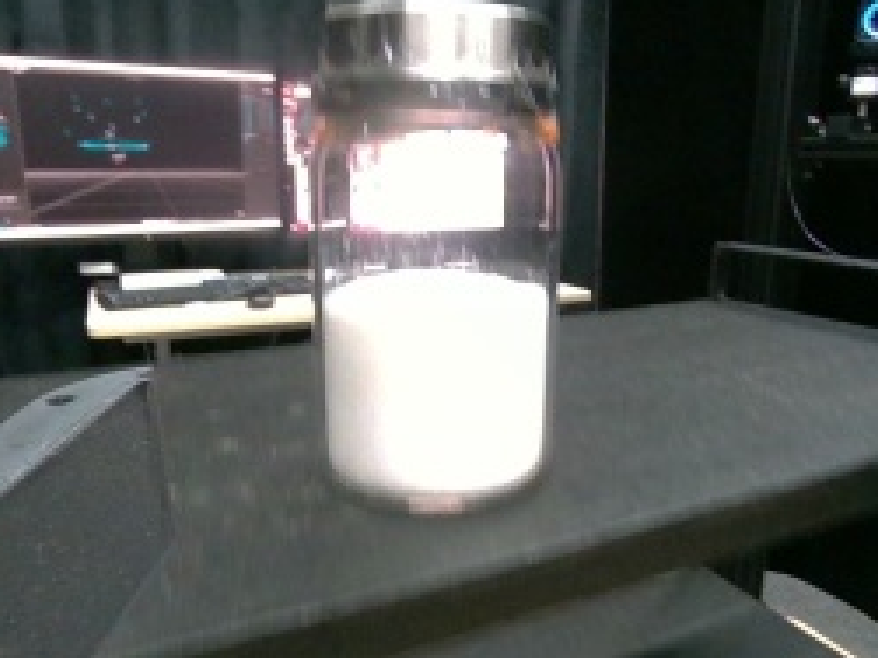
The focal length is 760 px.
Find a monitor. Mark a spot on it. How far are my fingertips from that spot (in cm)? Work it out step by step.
Where the fingertips would meet: at (523, 401), depth ≈ 11.4 cm
Monitor: at (127, 148), depth ≈ 176.5 cm
Ahead = object depth - fingertip depth = 176.5 - 11.4 = 165.1 cm
Right of the fingertips ≈ -78.1 cm
Down from the fingertips ≈ -48.0 cm
Straight-line distance = √(ahead² + right² + down²) = √(165.1² + (-78.1)² + (-48.0)²) = 188.8 cm
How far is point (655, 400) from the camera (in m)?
0.276
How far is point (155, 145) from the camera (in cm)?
179.7
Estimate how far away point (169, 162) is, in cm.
182.0
